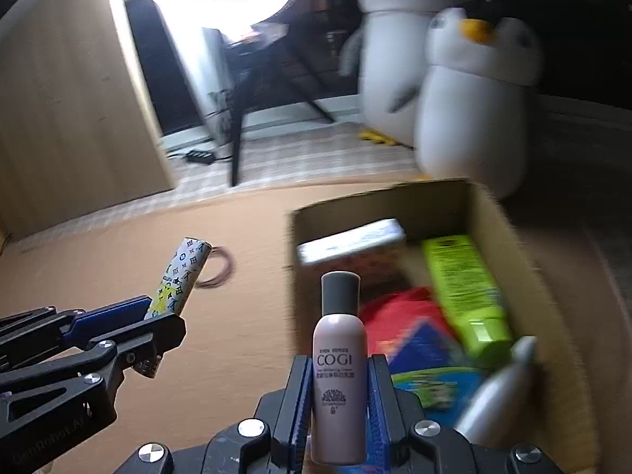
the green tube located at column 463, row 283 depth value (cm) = 24
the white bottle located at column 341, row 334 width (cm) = 2
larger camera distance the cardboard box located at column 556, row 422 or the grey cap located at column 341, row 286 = cardboard box
